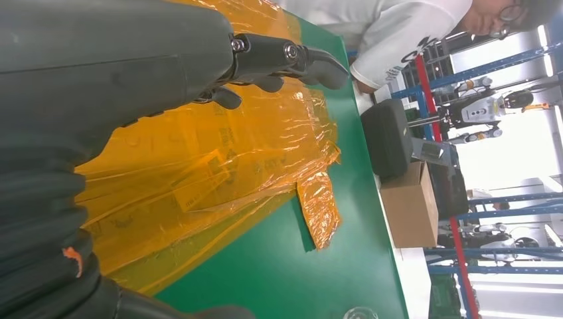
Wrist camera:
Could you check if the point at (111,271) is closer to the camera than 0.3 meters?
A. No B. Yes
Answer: B
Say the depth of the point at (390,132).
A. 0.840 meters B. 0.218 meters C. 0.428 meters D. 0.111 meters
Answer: A
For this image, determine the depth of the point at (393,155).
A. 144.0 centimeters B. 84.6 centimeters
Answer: B
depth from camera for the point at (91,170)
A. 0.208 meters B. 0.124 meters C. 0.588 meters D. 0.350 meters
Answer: A
